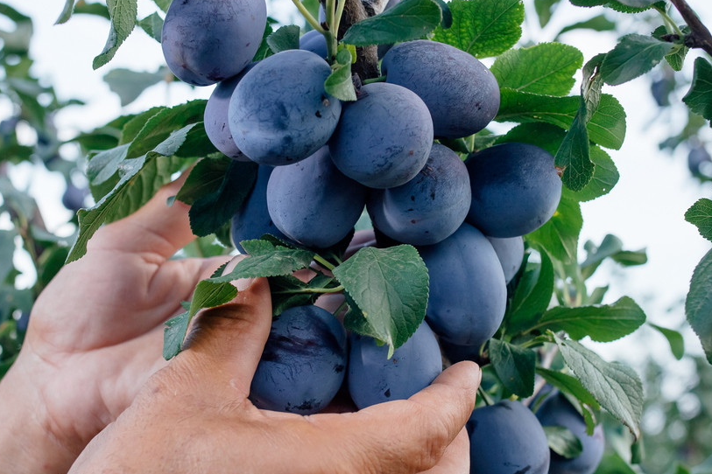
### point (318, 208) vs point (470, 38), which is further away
Point (470, 38).

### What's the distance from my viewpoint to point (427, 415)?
About 35.7 cm.

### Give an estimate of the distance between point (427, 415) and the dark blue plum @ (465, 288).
About 5.2 cm.

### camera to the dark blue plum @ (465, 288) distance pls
About 37.5 cm.

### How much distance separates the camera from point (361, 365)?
About 37.2 cm.

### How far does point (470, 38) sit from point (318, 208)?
About 11.1 cm.

